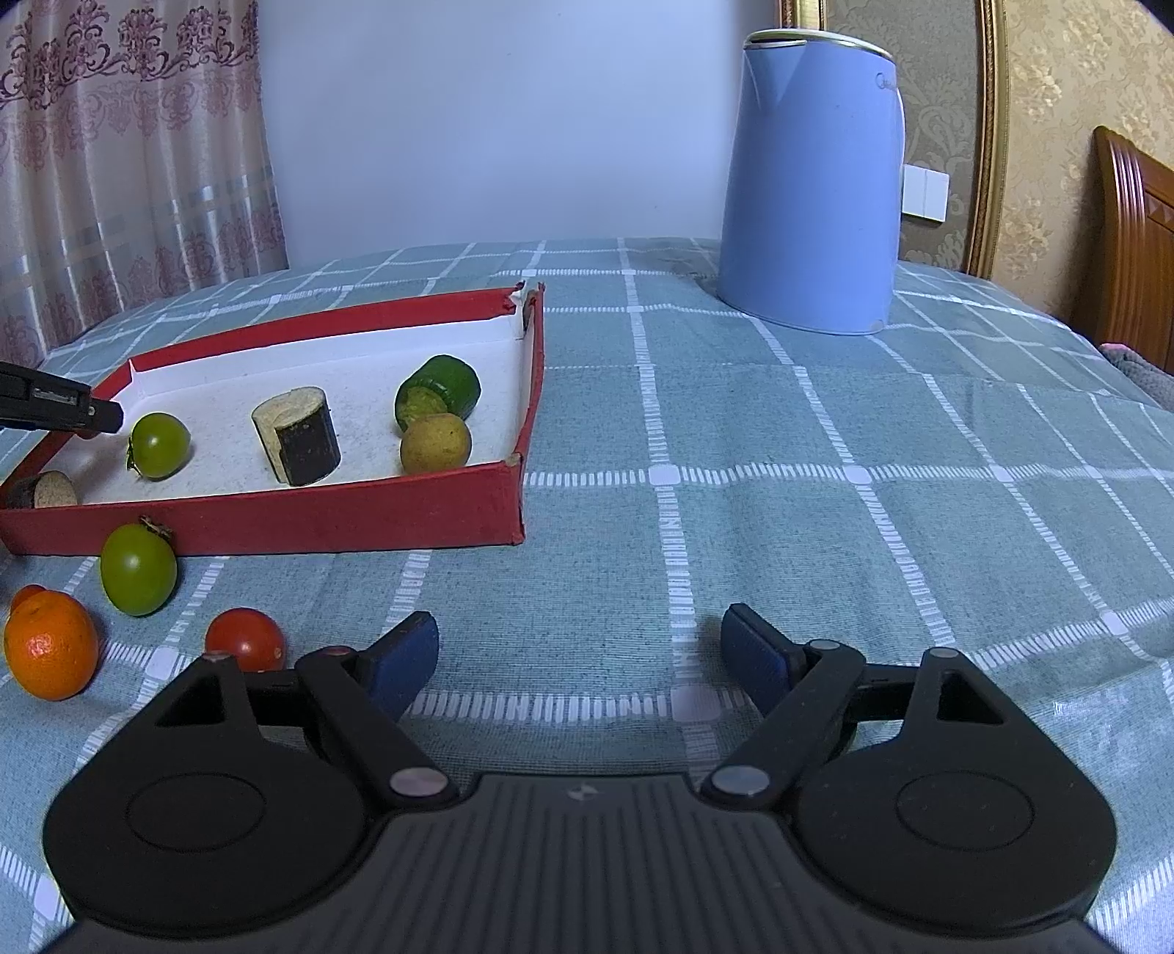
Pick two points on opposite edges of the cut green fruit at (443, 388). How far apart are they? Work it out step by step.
Real size ≈ 3.8 cm
Edge pixels: (396, 400), (478, 381)
Size in pixels = √((478 − 396)² + (400 − 381)²) = 84 px
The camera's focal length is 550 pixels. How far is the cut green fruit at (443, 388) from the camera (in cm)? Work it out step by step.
Depth = focal length × real size ÷ size in pixels = 550 × 3.8 ÷ 84 = 24.9 cm
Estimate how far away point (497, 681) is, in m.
0.148
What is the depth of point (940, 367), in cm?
31.5
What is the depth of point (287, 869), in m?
0.038
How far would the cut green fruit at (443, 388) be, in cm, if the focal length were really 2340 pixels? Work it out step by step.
Depth = focal length × real size ÷ size in pixels = 2340 × 3.8 ÷ 84 = 105.9 cm
